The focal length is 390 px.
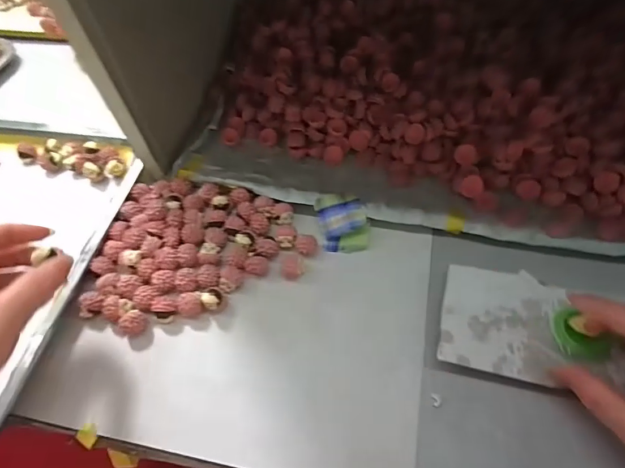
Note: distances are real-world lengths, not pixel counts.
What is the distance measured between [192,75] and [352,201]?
248 millimetres

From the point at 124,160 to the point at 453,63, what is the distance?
14.22 inches

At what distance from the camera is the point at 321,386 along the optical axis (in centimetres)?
29.5

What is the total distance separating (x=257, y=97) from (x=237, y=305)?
242 mm

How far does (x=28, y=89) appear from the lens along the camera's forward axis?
547 millimetres

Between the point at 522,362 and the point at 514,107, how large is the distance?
23.5cm

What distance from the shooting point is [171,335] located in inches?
12.82

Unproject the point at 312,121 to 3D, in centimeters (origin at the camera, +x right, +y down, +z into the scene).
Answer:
(0.0, -11.4, 40.8)

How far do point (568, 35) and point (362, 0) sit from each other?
0.751 feet

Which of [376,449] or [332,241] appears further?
[332,241]

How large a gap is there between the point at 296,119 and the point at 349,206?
0.118 metres

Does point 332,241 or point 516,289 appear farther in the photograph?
point 332,241

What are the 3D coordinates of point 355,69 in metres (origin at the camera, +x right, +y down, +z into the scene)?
(0.045, -0.171, 0.418)

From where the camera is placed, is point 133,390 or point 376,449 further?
point 133,390

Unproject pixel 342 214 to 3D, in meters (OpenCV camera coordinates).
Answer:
(0.028, -0.018, 0.365)

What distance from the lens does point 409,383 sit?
0.290 m

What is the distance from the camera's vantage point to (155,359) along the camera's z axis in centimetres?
31.6

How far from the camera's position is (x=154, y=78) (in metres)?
0.387

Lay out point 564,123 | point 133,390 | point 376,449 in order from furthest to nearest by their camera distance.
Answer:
point 564,123
point 133,390
point 376,449

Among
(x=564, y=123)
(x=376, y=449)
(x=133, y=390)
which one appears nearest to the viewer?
(x=376, y=449)

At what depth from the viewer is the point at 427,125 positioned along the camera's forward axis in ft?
1.255

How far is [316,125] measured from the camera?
40.7cm

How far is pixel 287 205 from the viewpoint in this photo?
0.377m
